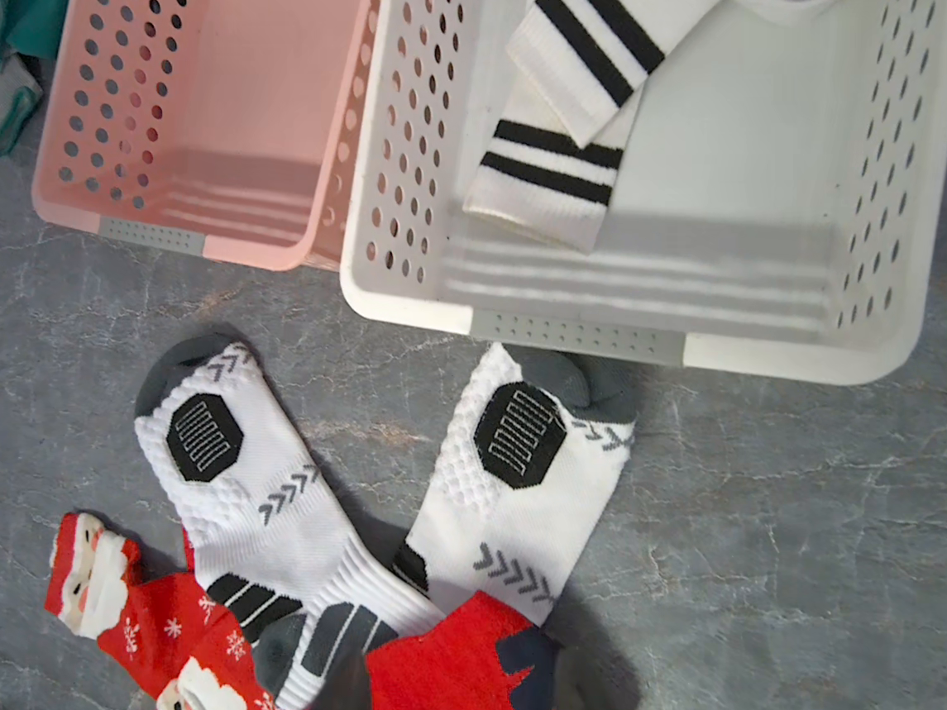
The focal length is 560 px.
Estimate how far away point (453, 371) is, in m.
0.312
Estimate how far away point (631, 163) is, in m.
0.280
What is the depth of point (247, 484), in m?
0.337
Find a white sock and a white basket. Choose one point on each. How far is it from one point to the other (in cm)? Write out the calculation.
White sock: at (528, 469), depth ~ 28.3 cm
White basket: at (759, 263), depth ~ 25.6 cm
Difference across the image ~ 13.8 cm
Depth difference = 28.3 - 25.6 = 2.7 cm
Distance = sqrt(difference across the image**2 + depth difference**2) = sqrt(13.8**2 + 2.7**2) = 14.1 cm
